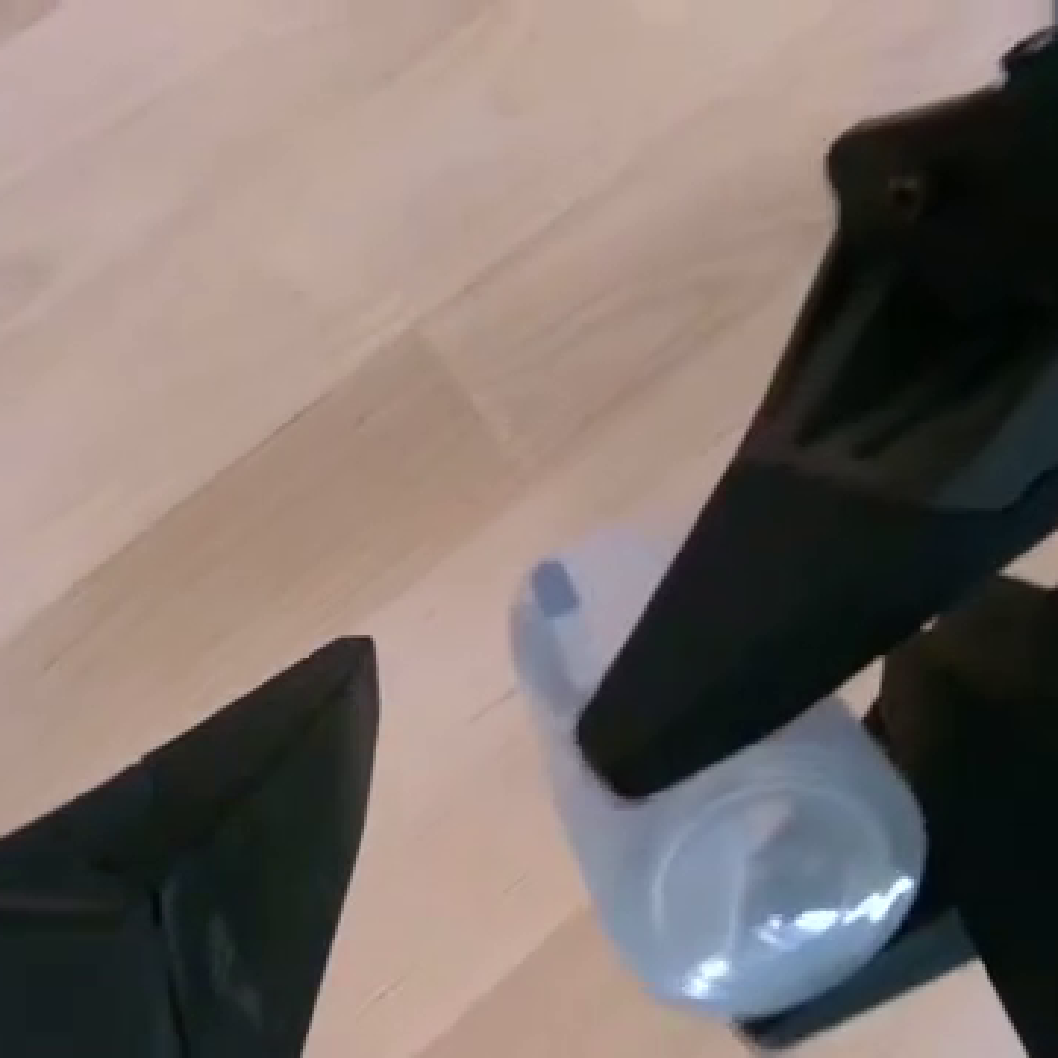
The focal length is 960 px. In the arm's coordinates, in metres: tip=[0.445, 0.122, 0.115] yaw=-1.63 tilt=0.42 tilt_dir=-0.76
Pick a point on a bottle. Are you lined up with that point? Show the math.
Bottle: at (756, 868)
Going straight down, the gripper lands at: (637, 688)
Offset right in the image ≈ 0.004 m
Offset up in the image ≈ -0.012 m
Image right, in the arm's axes = (cos(yaw), sin(yaw)) = (cos(-1.63), sin(-1.63)) = (-0.059, -0.998)
Image up, in the arm's axes = (-sin(yaw), cos(yaw)) = (0.998, -0.059)
Move = offset right * image right + offset up * image up = 0.004 * (-0.059, -0.998) + (-0.012) * (0.998, -0.059) = (-0.012, -0.003) m
New position = tip + move = (0.445, 0.122) + (-0.012, -0.003) = (0.433, 0.119) m
Distance to move = sqrt((-0.012)^2 + (-0.003)^2) = 0.012 m
Lined up (within 0.02 m)? 0.012 < 0.02, so yes
